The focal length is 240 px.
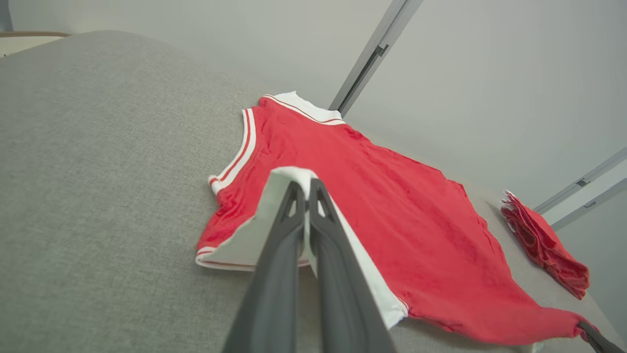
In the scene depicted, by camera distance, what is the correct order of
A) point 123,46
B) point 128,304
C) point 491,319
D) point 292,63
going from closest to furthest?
point 128,304
point 491,319
point 123,46
point 292,63

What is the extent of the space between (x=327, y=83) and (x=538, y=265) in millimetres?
669

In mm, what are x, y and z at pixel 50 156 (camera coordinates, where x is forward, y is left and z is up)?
(181, 209, 10)

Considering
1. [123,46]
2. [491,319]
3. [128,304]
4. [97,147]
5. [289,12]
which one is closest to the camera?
[128,304]

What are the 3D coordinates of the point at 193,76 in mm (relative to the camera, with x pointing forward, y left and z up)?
(355, 179, 137)

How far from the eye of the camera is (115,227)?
0.552 ft

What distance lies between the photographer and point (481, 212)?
0.465 meters

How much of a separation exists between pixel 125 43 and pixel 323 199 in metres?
0.441

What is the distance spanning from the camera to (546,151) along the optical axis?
35.29 inches

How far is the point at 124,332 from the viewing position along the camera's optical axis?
135 millimetres

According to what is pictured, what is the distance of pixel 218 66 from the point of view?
16.84 inches

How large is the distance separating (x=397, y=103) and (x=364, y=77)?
0.476 ft

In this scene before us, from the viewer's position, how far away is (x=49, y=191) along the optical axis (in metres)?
0.164

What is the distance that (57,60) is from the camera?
0.873 feet

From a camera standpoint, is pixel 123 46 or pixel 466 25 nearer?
pixel 123 46

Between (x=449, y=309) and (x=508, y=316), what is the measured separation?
84 millimetres

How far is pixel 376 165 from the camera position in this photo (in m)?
0.384

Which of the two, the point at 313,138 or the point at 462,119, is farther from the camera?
the point at 462,119

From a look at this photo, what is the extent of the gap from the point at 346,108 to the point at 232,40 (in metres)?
0.405

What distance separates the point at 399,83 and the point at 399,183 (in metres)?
0.502

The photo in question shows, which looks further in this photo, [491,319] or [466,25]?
[466,25]

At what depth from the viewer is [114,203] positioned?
179mm

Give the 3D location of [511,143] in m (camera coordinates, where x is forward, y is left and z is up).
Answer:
(0.882, -0.743, 0.092)
